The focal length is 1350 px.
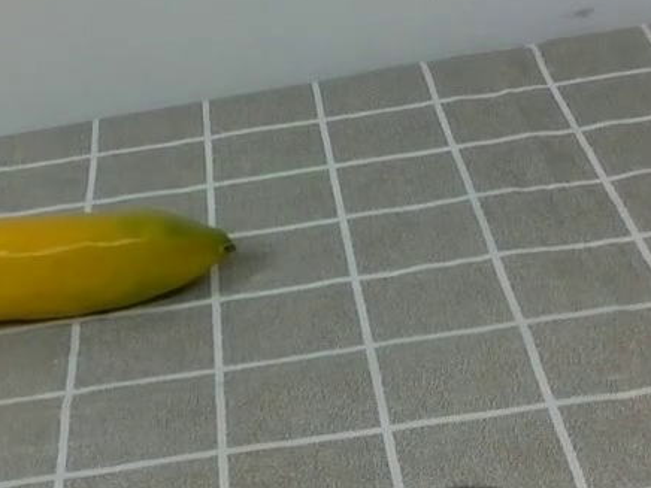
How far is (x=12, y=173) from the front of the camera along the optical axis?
55.4 centimetres

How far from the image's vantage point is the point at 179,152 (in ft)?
1.805

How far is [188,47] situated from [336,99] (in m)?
0.068

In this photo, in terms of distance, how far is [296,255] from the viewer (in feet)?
1.550

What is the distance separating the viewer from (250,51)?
0.580 meters

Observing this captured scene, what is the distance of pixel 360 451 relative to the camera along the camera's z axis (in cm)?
38.3

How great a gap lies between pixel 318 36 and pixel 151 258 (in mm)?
167

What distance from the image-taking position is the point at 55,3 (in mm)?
559

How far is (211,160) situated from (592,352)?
19.5 centimetres

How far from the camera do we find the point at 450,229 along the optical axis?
18.67 inches

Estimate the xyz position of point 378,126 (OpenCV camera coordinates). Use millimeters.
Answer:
(21, -47, 544)

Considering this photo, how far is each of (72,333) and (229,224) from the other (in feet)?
0.252

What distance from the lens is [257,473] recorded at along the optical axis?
0.381 metres

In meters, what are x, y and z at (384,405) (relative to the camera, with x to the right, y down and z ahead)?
(0.017, 0.048, 0.399)

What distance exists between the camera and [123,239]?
1.483 ft

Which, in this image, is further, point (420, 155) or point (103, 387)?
point (420, 155)

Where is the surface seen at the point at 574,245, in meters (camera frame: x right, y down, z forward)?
(0.083, 0.000, 0.455)

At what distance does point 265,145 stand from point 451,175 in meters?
0.083

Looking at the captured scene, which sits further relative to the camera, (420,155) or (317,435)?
(420,155)

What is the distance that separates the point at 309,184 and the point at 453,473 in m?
0.172
